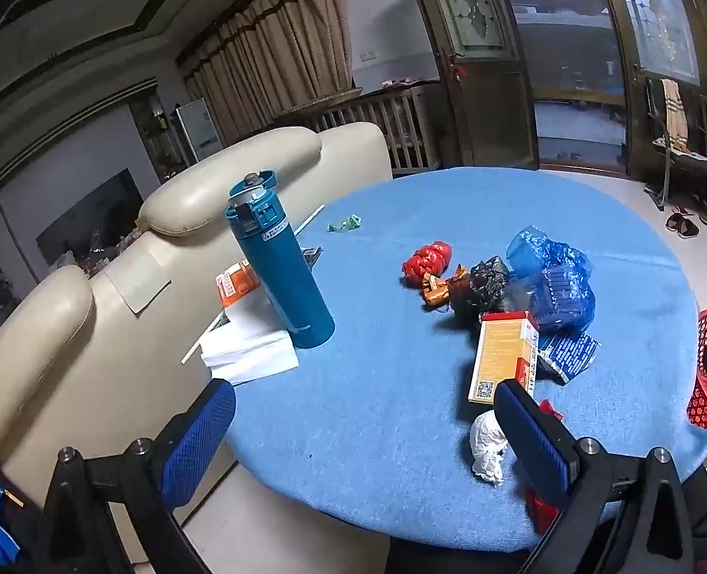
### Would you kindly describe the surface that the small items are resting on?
They are resting on a rounded table covered with a blue cloth.

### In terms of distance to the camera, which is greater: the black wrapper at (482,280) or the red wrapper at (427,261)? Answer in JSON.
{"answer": "red wrapper"}

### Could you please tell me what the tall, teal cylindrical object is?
A teal bottle.

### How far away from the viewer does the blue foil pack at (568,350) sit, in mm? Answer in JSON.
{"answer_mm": 265}

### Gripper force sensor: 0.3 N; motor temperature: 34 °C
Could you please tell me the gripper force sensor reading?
0.3 N

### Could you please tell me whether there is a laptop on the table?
No, there is no laptop on the table.

